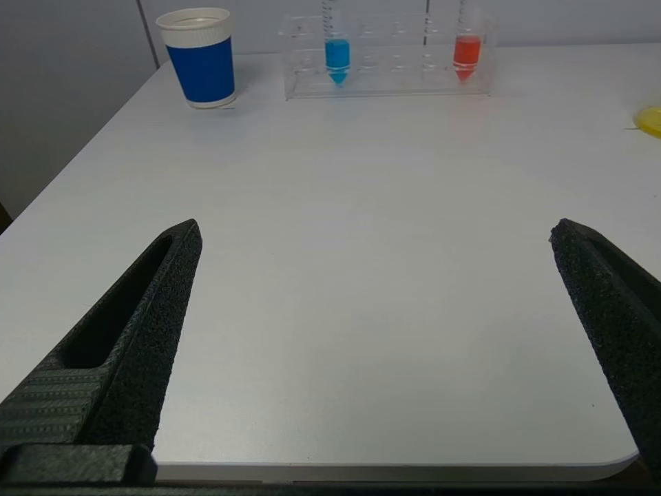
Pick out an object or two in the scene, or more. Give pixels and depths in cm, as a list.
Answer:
- rack (387, 69): 54.7 cm

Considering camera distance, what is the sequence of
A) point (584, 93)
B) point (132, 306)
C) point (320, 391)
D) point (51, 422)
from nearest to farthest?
point (51, 422), point (132, 306), point (320, 391), point (584, 93)

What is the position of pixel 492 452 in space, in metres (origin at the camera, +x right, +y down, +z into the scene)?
(0.076, 0.096, 0.206)

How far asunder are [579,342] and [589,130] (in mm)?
281

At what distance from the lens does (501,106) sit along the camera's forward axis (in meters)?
0.488

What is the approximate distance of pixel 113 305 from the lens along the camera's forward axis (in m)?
0.089

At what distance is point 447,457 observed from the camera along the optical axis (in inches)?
8.11

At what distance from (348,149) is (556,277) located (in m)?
0.227

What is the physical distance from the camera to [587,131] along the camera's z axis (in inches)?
17.08

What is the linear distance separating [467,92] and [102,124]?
2.079 ft

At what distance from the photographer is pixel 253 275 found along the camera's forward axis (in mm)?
306

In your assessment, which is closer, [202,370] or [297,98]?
[202,370]

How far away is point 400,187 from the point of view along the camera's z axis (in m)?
0.376

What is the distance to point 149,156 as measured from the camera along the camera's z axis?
1.458ft

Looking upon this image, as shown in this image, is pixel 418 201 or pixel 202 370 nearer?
pixel 202 370

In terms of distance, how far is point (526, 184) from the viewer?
369mm

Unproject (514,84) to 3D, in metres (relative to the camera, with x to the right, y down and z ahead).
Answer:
(0.226, -0.200, 0.534)

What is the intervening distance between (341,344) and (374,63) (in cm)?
42.4
